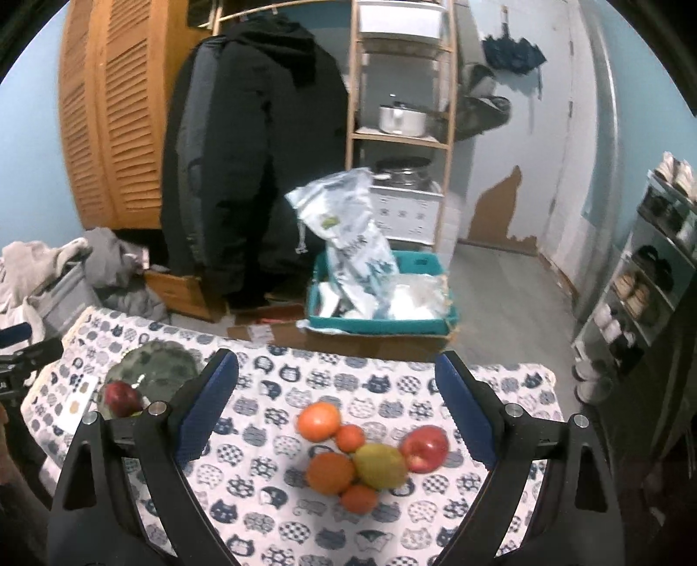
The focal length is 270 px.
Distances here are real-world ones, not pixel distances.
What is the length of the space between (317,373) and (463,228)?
1.49 m

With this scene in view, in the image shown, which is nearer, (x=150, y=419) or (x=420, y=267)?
(x=150, y=419)

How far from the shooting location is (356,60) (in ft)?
1.88

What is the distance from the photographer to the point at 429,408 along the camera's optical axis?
0.39m

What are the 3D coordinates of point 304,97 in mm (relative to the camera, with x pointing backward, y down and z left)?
(-607, -504, 89)

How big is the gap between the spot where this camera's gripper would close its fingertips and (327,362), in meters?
0.34

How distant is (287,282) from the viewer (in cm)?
104.8

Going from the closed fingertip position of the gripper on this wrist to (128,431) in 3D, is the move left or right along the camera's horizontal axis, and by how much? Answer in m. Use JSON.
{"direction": "left", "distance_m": 0.066}

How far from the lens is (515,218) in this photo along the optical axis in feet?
4.70

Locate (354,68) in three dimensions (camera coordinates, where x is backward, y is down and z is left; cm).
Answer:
(-58.2, -60.1, -5.0)

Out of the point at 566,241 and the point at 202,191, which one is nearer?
the point at 202,191

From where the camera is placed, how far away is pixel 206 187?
0.55m

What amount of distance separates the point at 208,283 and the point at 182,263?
22.3cm

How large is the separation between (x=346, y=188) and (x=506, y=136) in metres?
1.25

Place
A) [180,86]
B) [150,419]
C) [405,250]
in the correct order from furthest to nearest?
[405,250]
[180,86]
[150,419]

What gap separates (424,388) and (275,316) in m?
0.63

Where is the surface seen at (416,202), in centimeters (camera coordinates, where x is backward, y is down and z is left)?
(-72.3, -22.7, -22.6)

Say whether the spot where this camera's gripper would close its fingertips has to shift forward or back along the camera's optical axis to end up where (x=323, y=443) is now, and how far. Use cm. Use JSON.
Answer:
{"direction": "forward", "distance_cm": 22.3}

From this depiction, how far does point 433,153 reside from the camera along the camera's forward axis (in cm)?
89.2

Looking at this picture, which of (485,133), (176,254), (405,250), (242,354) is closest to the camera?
(242,354)

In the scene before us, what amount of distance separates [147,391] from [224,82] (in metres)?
0.69

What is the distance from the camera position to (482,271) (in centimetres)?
137.8

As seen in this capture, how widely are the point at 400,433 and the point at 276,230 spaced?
1.852 ft

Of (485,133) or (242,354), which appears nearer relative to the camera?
(242,354)

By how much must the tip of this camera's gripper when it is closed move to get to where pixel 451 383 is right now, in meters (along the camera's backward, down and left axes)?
(0.036, 0.003, -0.044)

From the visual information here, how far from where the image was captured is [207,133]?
50.8 centimetres

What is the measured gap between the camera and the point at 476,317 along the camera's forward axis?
109.2cm
